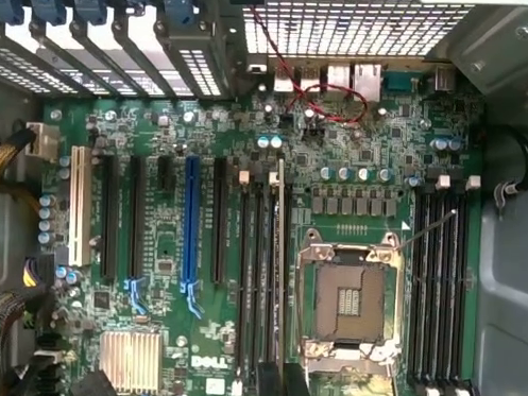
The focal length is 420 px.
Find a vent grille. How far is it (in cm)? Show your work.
Position in the image: (324, 18)
Edges: (261, 18), (461, 18)
Size in pixels = 461 - 261 = 200 px
Actual size ≈ 10.0 cm
Depth = focal length · actual size / size in pixels = 420 · 10.0 / 200 = 21.0 cm
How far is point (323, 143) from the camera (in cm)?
30.2
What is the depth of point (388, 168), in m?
0.299
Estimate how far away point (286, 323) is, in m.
0.304
